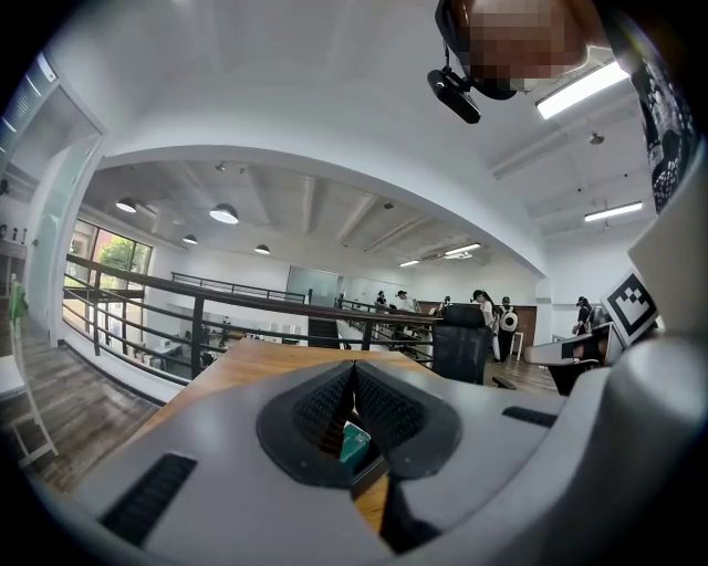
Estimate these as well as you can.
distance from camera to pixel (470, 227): 179.2 centimetres
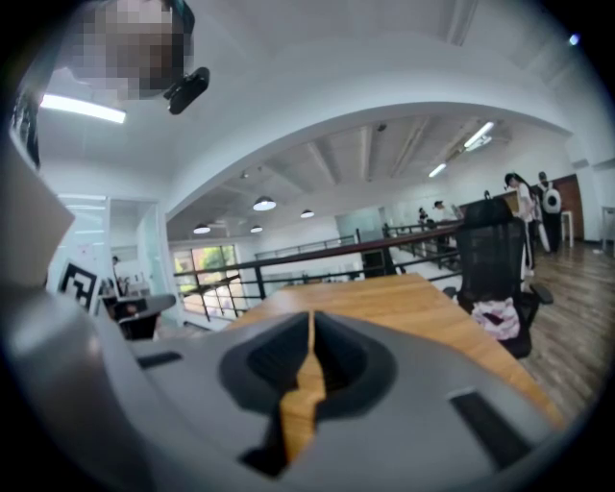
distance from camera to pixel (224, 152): 155.6 centimetres
